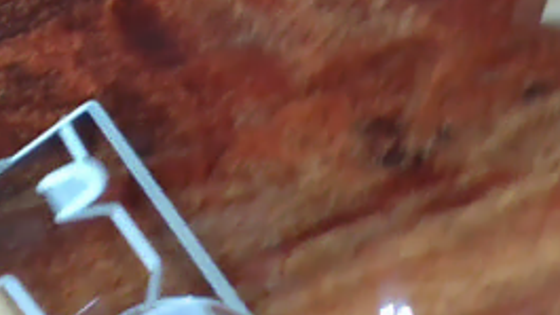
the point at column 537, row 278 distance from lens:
594 millimetres
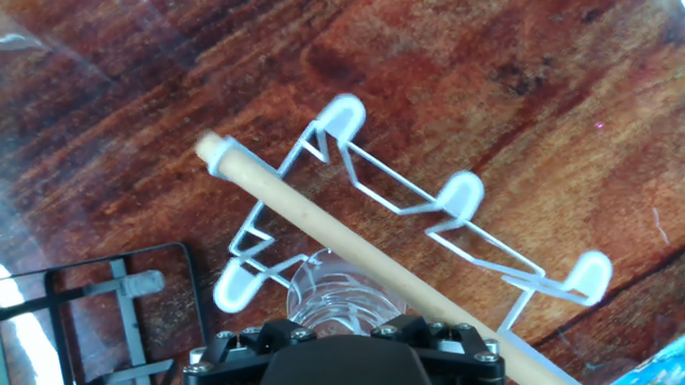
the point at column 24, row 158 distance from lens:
432 millimetres
